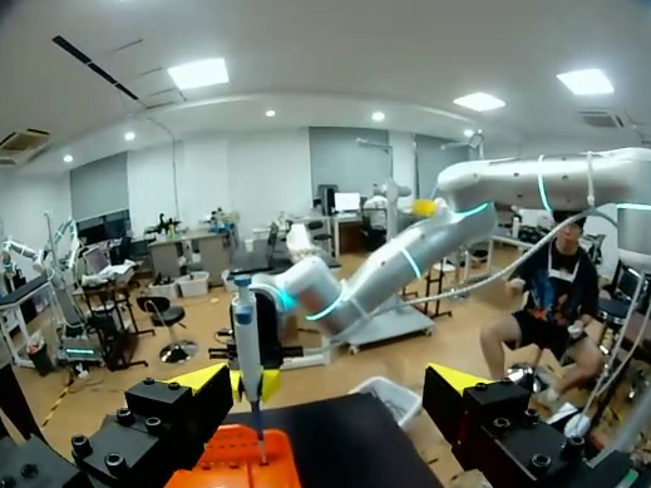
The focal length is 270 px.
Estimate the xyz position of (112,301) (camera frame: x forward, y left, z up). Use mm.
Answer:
(2047, 2200, -530)

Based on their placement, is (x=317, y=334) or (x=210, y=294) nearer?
(x=317, y=334)

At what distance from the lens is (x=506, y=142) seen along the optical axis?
505.9 cm

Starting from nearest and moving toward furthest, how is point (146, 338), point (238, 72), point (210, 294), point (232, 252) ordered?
point (146, 338), point (238, 72), point (210, 294), point (232, 252)

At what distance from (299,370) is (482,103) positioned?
4064mm

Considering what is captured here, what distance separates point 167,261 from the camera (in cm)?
318.7

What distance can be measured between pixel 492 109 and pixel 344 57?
2708mm

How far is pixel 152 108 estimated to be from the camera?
8.710 ft

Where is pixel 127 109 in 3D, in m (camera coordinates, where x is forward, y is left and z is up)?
(2.418, 2.544, 1.833)

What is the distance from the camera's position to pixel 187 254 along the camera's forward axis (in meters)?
3.483

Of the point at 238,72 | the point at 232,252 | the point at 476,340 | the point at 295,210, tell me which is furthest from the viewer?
the point at 295,210

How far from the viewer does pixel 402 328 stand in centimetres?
205.0

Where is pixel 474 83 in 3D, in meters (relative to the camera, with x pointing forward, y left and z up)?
(2.475, -1.818, 2.041)

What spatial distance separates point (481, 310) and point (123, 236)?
6.082m

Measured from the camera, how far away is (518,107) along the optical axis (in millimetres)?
2834

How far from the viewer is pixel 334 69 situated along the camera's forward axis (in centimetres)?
255.3

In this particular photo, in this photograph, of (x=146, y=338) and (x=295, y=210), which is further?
(x=295, y=210)

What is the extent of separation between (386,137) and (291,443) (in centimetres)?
586.4

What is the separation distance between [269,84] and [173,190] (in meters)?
2.842

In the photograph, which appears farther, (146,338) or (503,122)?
(503,122)

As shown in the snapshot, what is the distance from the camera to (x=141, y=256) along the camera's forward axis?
400.5cm

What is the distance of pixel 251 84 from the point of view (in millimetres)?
2796

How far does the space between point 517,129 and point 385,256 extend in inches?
222.55
